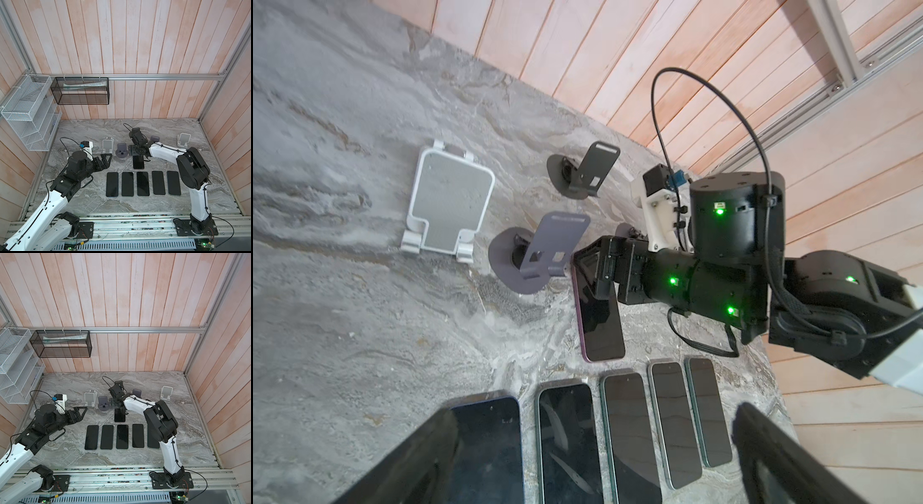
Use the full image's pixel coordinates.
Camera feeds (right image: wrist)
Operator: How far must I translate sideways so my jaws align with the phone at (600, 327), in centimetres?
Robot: 1.4 to the right
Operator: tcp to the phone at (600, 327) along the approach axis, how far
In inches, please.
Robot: 9.9
